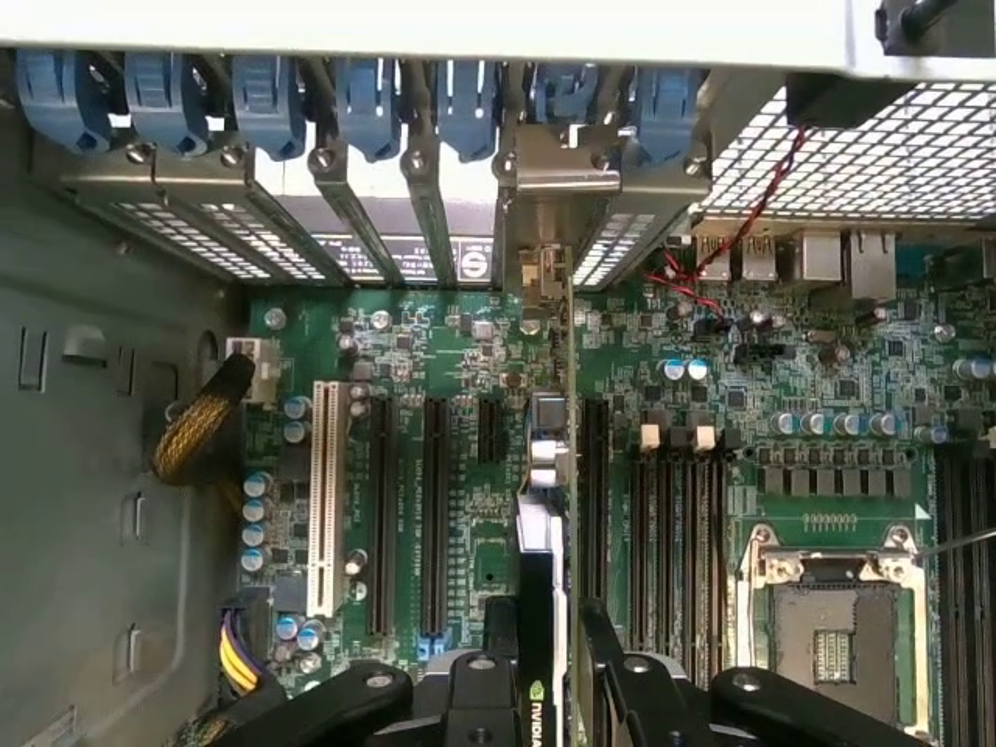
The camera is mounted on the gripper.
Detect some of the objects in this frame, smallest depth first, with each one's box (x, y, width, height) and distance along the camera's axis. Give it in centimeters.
- blue plastic latch: [124, 53, 85, 103], 11.8 cm
- blue plastic latch: [16, 50, 96, 104], 11.8 cm
- blue plastic latch: [232, 56, 75, 106], 11.8 cm
- blue plastic latch: [633, 68, 69, 97], 11.9 cm
- blue plastic latch: [436, 61, 60, 101], 11.9 cm
- blue plastic latch: [335, 58, 67, 104], 12.1 cm
- blue plastic latch: [534, 64, 65, 60], 12.6 cm
- red wire: [647, 128, 159, 188], 14.0 cm
- yellow and black wire bundle: [153, 353, 102, 133], 17.0 cm
- yellow and black wire bundle: [219, 610, 44, 86], 19.6 cm
- white pci slot: [307, 381, 42, 237], 22.4 cm
- black memory slot: [367, 397, 31, 238], 23.5 cm
- black memory slot: [682, 461, 21, 224], 23.6 cm
- black memory slot: [420, 397, 30, 240], 23.7 cm
- black memory slot: [579, 398, 31, 201], 23.8 cm
- black memory slot: [707, 456, 20, 224], 23.9 cm
- black memory slot: [655, 458, 22, 197], 23.9 cm
- black memory slot: [629, 454, 23, 197], 23.9 cm
- green computer motherboard: [241, 277, 753, 458], 24.2 cm

